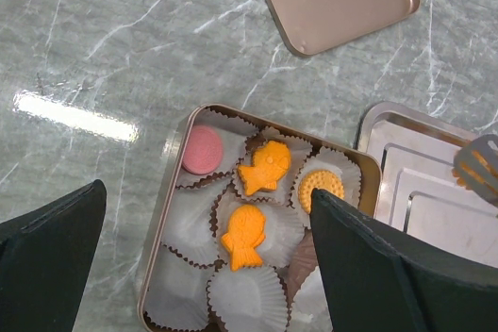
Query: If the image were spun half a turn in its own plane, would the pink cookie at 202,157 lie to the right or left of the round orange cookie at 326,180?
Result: right
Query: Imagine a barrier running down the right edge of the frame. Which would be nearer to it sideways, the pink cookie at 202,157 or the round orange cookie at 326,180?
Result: the round orange cookie
